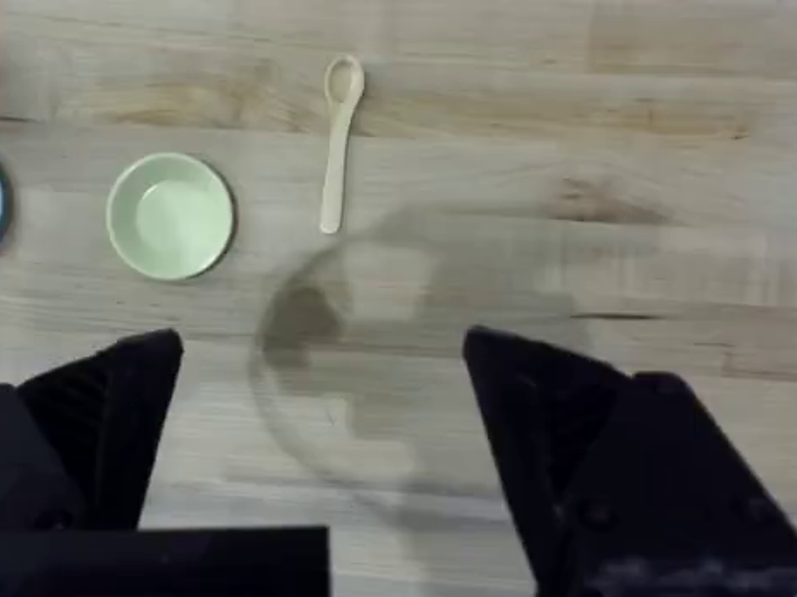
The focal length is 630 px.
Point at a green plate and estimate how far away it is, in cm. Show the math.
Position in the image: (169, 213)
Edges: (105, 217), (234, 217)
Span in the image = 234 - 105 = 129 px
Real span ≈ 8.1 cm
Distance from the camera = focal length * real span / span in the image = 630 * 8.1 / 129 = 39.6 cm
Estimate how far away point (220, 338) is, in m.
0.404
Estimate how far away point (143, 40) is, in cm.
39.8
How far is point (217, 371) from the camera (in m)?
0.405
